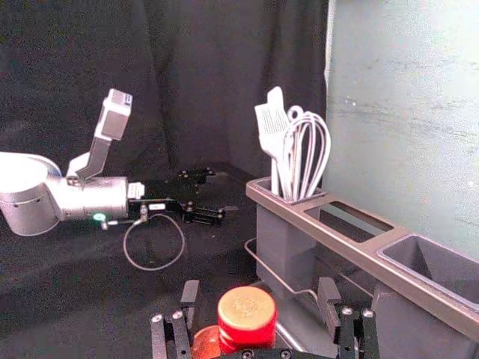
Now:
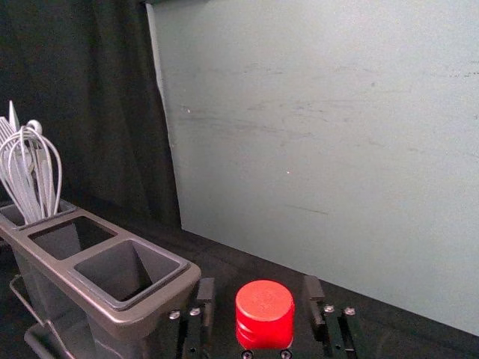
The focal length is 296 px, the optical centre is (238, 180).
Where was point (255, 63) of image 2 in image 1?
[455, 56]
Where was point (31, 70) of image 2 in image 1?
[220, 60]
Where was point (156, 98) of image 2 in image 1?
[320, 89]
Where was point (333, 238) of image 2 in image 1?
out of view
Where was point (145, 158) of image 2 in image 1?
hidden
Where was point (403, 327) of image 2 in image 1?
out of view
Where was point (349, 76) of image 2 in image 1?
out of view
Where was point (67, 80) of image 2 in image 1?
[246, 69]
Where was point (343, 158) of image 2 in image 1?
out of view
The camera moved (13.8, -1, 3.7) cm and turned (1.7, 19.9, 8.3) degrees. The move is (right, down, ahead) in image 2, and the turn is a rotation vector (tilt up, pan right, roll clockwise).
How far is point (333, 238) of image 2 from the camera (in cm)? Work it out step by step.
Same point in image 1: out of view, so can't triangulate
Estimated depth ≈ 72.2 cm
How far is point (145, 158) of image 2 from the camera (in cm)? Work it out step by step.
Same point in image 1: hidden, so can't triangulate
Estimated depth ≈ 92.6 cm
